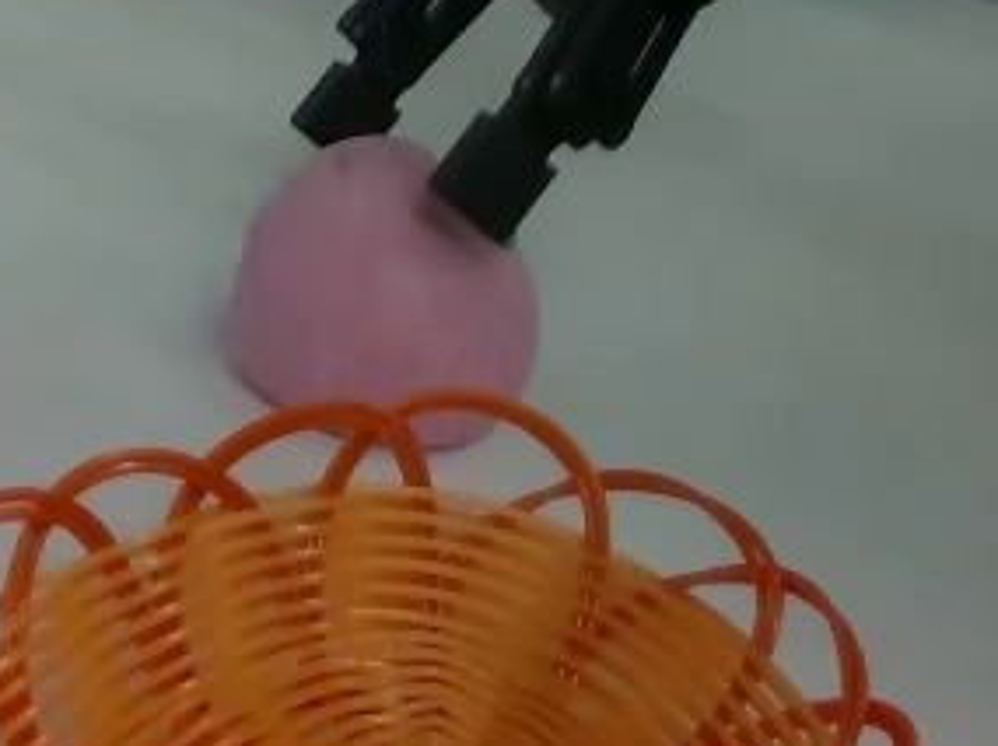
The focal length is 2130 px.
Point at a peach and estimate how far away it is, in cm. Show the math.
Location: (383, 306)
Endpoints: (240, 277), (526, 263)
Size in the image = √((526 − 240)² + (277 − 263)²) = 286 px
Physical size ≈ 5.9 cm
Depth = focal length × physical size / size in the image = 2130 × 5.9 / 286 = 43.9 cm
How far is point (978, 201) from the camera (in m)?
0.652
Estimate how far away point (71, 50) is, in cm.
62.2
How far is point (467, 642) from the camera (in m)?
0.324
